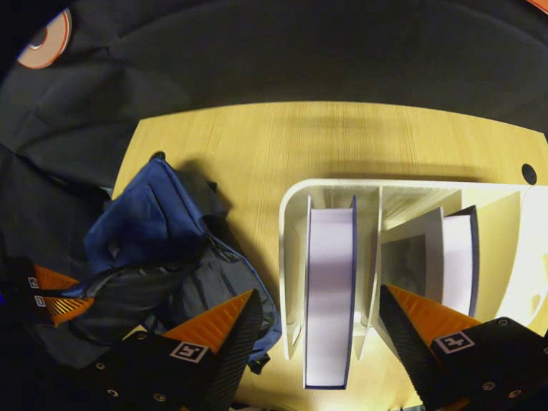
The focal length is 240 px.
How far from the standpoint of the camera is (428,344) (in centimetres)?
6.2

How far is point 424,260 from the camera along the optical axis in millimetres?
130

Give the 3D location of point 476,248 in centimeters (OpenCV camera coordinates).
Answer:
(12.1, 3.3, 9.6)

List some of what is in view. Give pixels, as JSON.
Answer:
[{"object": "upright white-edged book", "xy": [329, 293]}]

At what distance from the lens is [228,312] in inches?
4.77

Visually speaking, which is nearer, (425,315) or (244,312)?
(425,315)

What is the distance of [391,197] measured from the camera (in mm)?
200

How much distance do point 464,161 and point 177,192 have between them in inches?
19.47

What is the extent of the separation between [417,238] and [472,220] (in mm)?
48

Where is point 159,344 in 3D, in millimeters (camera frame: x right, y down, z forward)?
(-53, 68, 73)

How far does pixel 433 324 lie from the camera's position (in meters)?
0.075

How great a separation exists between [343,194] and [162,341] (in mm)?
185

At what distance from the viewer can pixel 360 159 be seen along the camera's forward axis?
0.352 metres

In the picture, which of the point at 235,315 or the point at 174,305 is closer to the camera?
the point at 235,315

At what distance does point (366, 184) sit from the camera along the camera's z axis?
173mm

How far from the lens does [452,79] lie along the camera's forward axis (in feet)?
0.741

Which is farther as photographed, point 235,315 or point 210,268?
point 210,268

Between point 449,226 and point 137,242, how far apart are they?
1.262 ft
